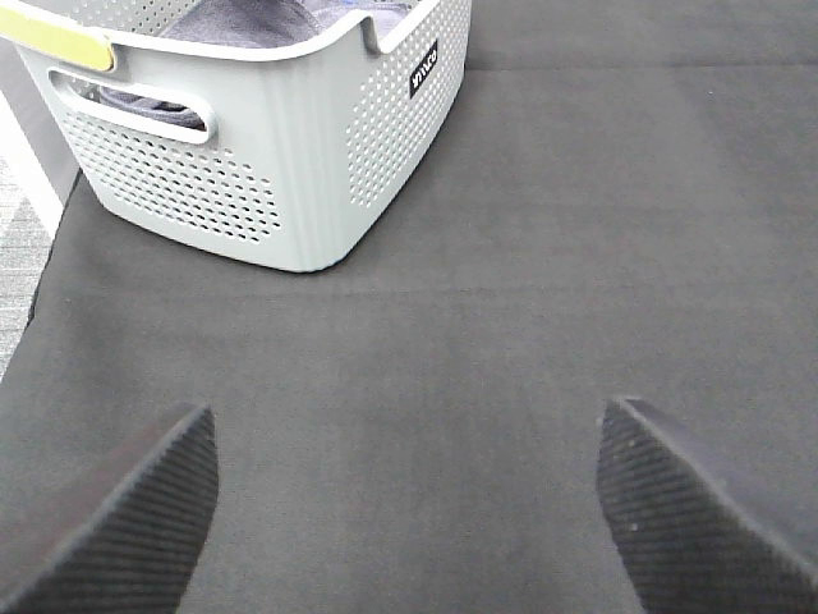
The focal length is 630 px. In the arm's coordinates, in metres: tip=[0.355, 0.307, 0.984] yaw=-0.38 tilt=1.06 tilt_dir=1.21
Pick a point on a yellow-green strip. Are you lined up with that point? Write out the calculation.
Yellow-green strip: at (56, 35)
Where the gripper would land if lowered vertically: below the picture
Offset right in the picture: about -0.200 m
Offset up in the picture: about 0.290 m
Picture right, in the arm's axes = (cos(yaw), sin(yaw)) = (cos(-0.38), sin(-0.38)) = (0.929, -0.371)
Picture up, in the arm's axes = (-sin(yaw), cos(yaw)) = (0.371, 0.929)
Move = offset right * picture right + offset up * picture up = -0.200 * (0.929, -0.371) + 0.290 * (0.371, 0.929) = (-0.078, 0.344) m
Goal = tip + move = (0.355, 0.307) + (-0.078, 0.344) = (0.277, 0.651) m
Length of the move = sqrt((-0.078)^2 + 0.344^2) = 0.353 m
Lined up (within 0.02 m)? 0.353 >= 0.02, so no
